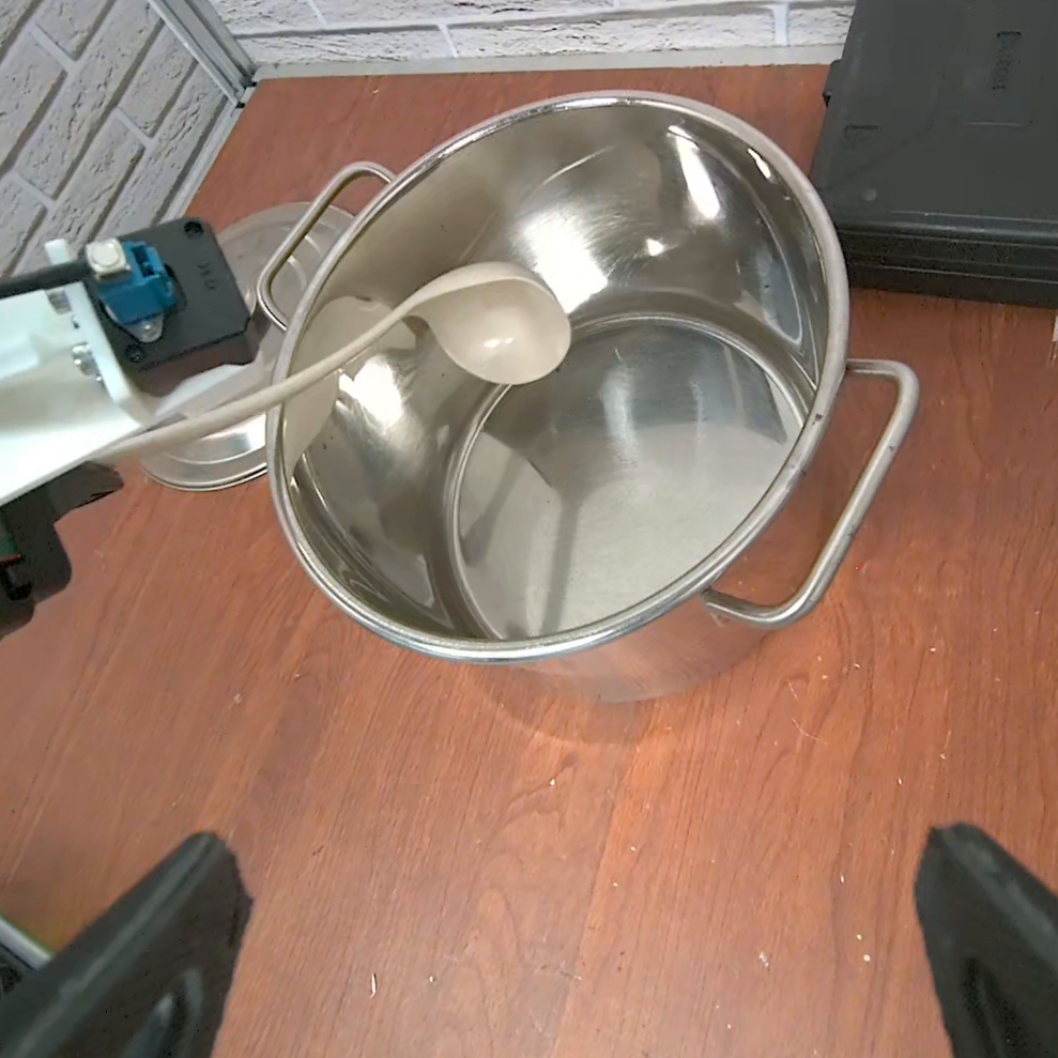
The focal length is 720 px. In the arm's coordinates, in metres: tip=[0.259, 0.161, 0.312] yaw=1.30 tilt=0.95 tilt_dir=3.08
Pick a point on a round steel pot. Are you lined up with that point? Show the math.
Round steel pot: at (524, 525)
Spot straight below the gripper: (759, 853)
Gap right in the image ≈ -0.129 m
Gap up in the image ≈ 0.174 m
Image right, in the arm's axes = (cos(yaw), sin(yaw)) = (cos(1.30), sin(1.30)) = (0.267, 0.964)
Image up, in the arm's axes = (-sin(yaw), cos(yaw)) = (-0.964, 0.267)
Move = gap right × image right + gap up × image up = -0.129 × (0.267, 0.964) + 0.174 × (-0.964, 0.267) = (-0.202, -0.078) m
Target = tip + move = (0.259, 0.161) + (-0.202, -0.078) = (0.057, 0.083) m
Distance to move = √((-0.202)² + (-0.078)²) = 0.217 m
Lined up (within 0.02 m)? 0.217 ≥ 0.02, so no
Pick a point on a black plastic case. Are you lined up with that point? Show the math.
Black plastic case: at (987, 196)
Spot straight below the gripper: (759, 853)
Gap right in the image ≈ 0.156 m
Gap up in the image ≈ 0.299 m
Image right, in the arm's axes = (cos(yaw), sin(yaw)) = (cos(1.30), sin(1.30)) = (0.267, 0.964)
Image up, in the arm's axes = (-sin(yaw), cos(yaw)) = (-0.964, 0.267)
Move = gap right × image right + gap up × image up = 0.156 × (0.267, 0.964) + 0.299 × (-0.964, 0.267) = (-0.247, 0.230) m
Target = tip + move = (0.259, 0.161) + (-0.247, 0.230) = (0.012, 0.391) m
Distance to move = √((-0.247)² + 0.230²) = 0.338 m
Lined up (within 0.02 m)? 0.338 ≥ 0.02, so no
